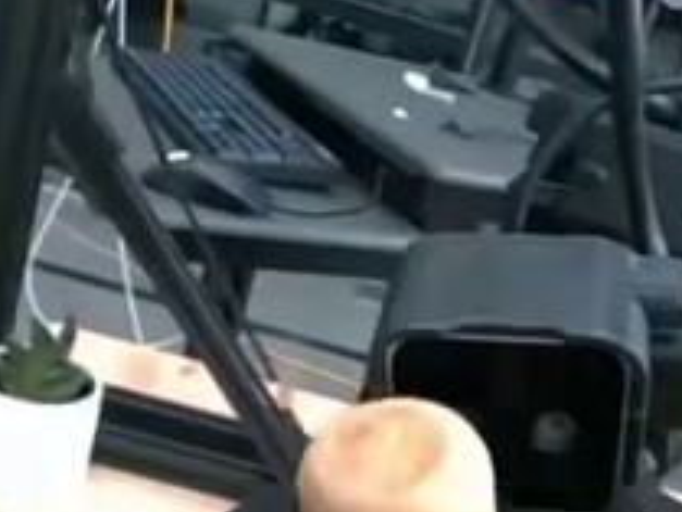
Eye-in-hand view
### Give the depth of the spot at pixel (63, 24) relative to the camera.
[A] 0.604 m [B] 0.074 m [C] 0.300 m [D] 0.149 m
A

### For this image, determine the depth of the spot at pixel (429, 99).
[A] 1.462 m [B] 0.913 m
A

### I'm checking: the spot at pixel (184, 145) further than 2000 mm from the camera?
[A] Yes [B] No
B

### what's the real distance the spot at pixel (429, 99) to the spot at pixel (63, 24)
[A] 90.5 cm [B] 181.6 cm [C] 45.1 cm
A

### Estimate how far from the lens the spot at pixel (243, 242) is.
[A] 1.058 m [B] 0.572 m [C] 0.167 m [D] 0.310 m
A

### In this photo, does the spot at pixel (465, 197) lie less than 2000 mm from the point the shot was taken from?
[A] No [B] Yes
B

